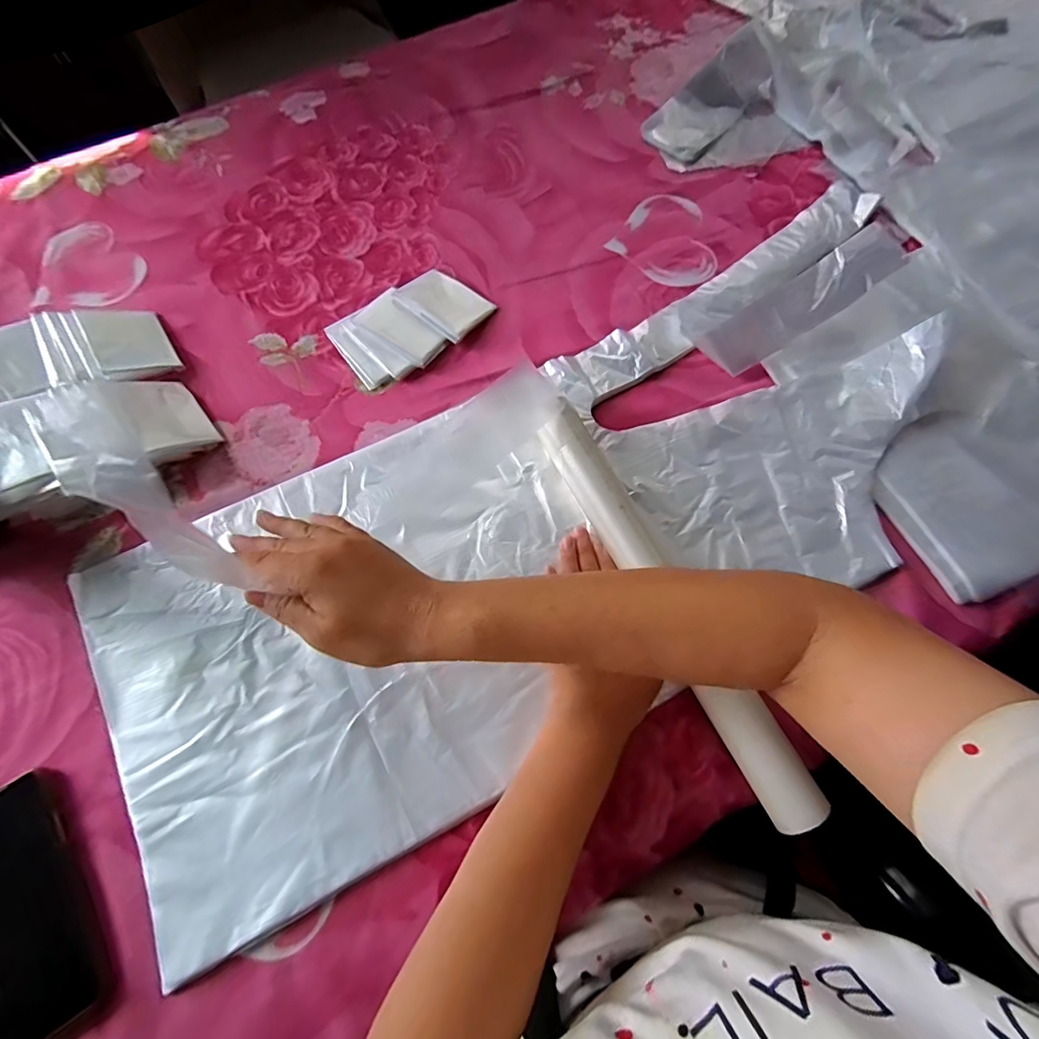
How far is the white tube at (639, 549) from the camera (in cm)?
37.0
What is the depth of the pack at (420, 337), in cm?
48.5
